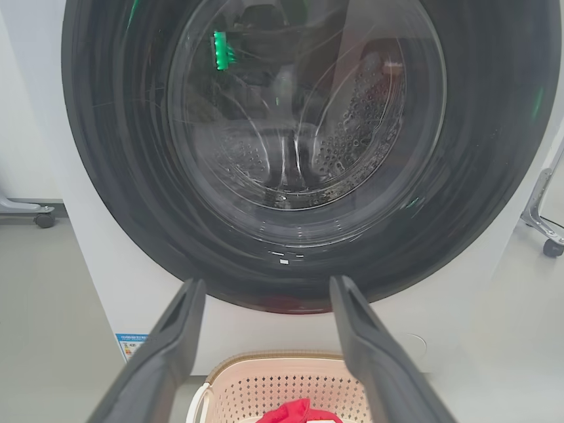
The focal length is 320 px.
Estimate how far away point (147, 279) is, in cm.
45.7
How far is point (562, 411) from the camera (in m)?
0.549
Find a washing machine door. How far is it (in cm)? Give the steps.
Pixel: (118, 164)
Edge pixels: (80, 157), (534, 157)
Apparent span = 534 − 80 = 454 px
True span ≈ 46.7 cm
Depth = focal length × true span / apparent span = 320 × 46.7 / 454 = 32.9 cm
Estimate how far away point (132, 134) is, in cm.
33.7
